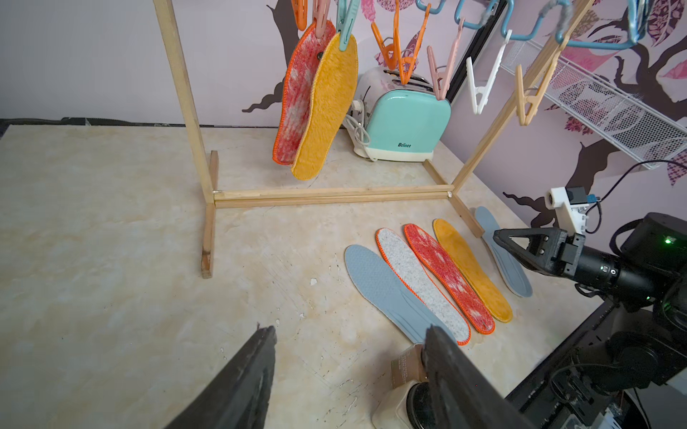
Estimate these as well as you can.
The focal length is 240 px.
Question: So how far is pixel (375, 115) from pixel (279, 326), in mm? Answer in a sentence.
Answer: The estimated distance from pixel (279, 326) to pixel (375, 115) is 496 millimeters.

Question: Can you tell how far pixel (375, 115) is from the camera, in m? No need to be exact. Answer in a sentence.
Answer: From where the picture was taken, pixel (375, 115) is about 0.62 meters away.

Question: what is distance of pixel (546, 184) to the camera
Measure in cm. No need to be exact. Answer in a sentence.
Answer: In camera coordinates, pixel (546, 184) has a depth of 73 centimeters.

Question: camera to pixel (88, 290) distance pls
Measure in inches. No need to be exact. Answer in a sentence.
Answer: From the lens, pixel (88, 290) is about 12 inches away.

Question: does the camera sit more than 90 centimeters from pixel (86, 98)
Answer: No

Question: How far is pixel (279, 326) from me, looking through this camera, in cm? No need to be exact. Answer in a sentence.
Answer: From the lens, pixel (279, 326) is about 35 centimeters away.

